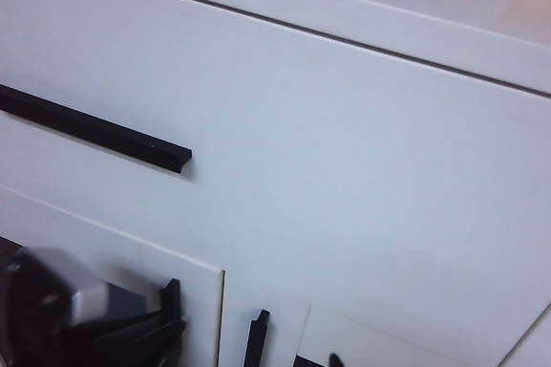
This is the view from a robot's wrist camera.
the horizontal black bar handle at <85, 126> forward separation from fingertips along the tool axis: 19 cm
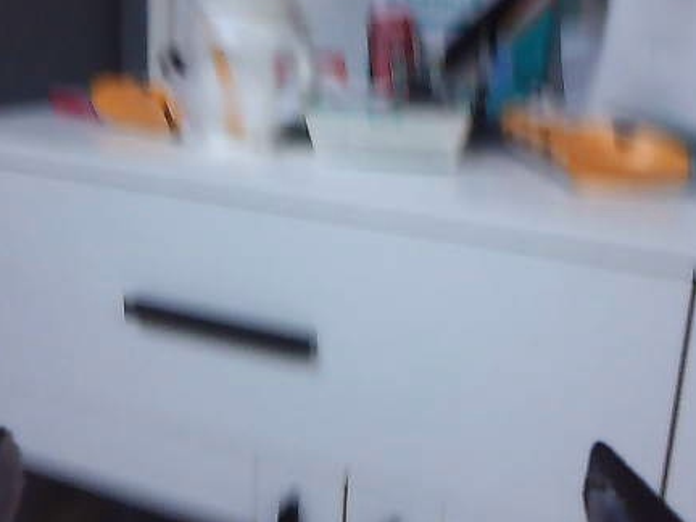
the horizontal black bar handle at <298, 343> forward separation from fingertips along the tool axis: 29 cm
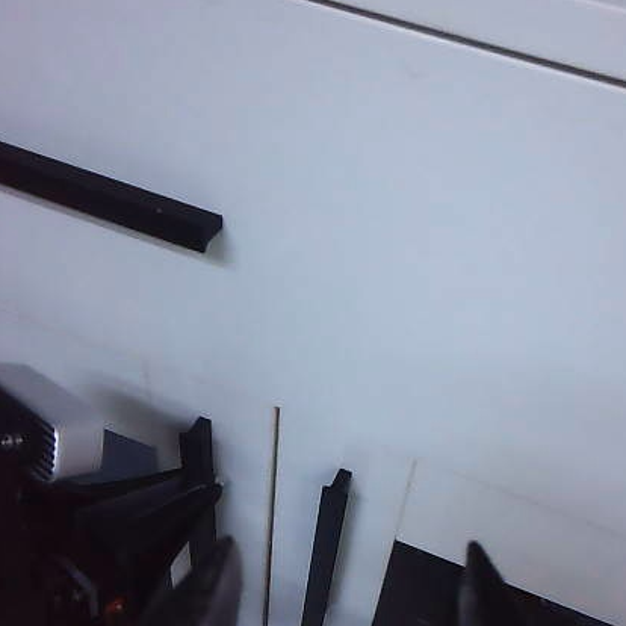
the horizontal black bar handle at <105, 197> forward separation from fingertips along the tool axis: 18 cm
